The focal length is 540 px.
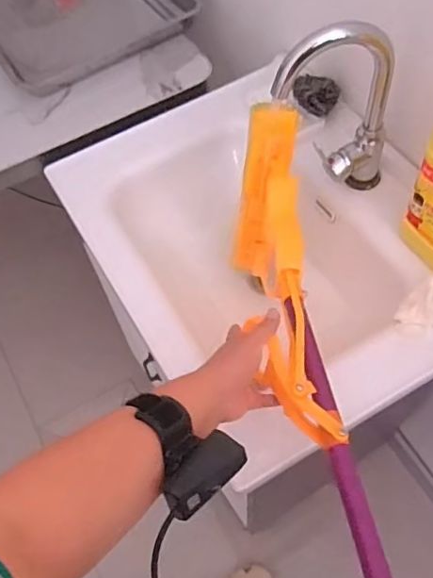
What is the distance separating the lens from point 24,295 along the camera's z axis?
175.7 centimetres

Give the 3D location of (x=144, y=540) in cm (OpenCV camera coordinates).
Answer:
(-15.7, 54.7, 112.7)

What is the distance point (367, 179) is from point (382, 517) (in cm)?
86.9

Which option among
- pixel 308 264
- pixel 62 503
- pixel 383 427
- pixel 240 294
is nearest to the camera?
pixel 62 503

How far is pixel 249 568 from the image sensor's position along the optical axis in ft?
3.951

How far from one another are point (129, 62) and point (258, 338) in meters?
0.760

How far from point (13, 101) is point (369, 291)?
0.723 meters

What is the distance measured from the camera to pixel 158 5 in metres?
1.164

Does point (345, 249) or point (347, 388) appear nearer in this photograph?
point (347, 388)

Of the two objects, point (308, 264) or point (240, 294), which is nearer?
point (308, 264)

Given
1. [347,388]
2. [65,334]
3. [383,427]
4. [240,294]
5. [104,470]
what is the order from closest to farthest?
1. [104,470]
2. [347,388]
3. [240,294]
4. [383,427]
5. [65,334]

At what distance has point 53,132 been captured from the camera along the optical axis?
38.07 inches

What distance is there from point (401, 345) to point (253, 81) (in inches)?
20.51

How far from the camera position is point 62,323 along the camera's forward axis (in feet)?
5.758

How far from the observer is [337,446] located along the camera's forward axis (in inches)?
20.00

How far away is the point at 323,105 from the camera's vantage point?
2.931 feet

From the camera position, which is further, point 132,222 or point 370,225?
point 132,222

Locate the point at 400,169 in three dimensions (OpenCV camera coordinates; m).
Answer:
(0.268, -0.171, 0.812)

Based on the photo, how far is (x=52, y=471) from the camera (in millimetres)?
338

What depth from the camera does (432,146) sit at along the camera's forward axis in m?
0.652

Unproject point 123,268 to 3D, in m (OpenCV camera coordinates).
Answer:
(-0.139, -0.028, 0.806)

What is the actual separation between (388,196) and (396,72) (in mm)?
168

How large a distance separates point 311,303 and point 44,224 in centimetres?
115.2
